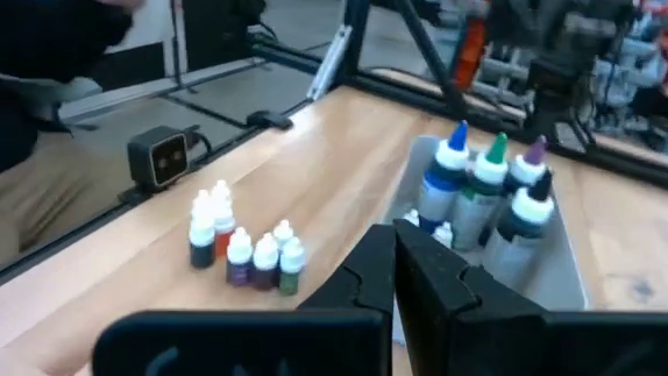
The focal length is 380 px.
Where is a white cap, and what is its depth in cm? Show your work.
Position in the image: (292, 253)
Edges: (293, 238), (293, 272)
Span in pixels = 272 - 238 = 34 px
Physical span ≈ 2.5 cm
Distance from the camera = focal length · physical span / span in pixels = 380 · 2.5 / 34 = 27.9 cm
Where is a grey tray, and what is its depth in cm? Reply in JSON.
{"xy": [554, 289], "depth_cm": 26.4}
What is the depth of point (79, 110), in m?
2.006
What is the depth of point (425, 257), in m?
0.078
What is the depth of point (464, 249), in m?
0.361
